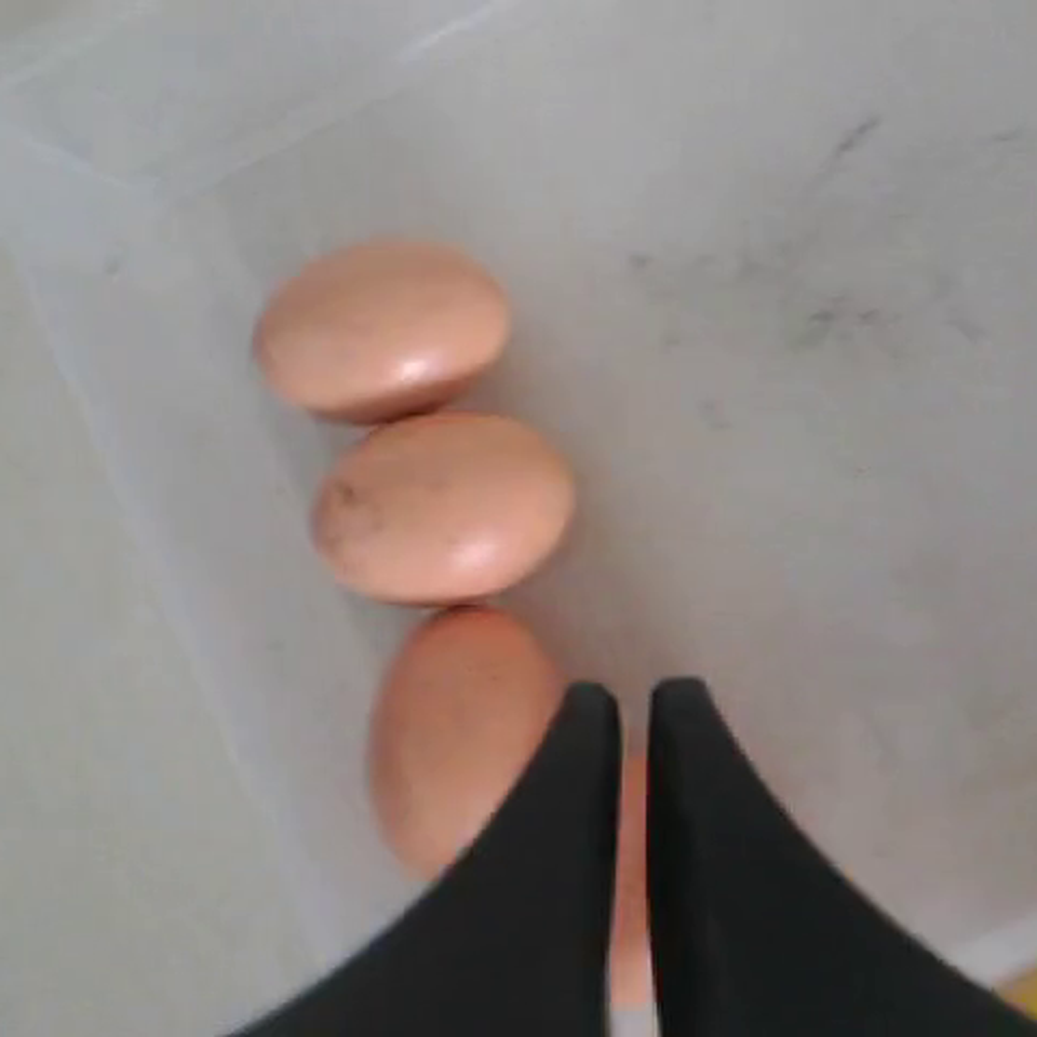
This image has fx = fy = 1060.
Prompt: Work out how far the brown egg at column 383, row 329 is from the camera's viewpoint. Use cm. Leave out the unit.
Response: 23.1

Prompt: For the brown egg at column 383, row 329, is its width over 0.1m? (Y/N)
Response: N

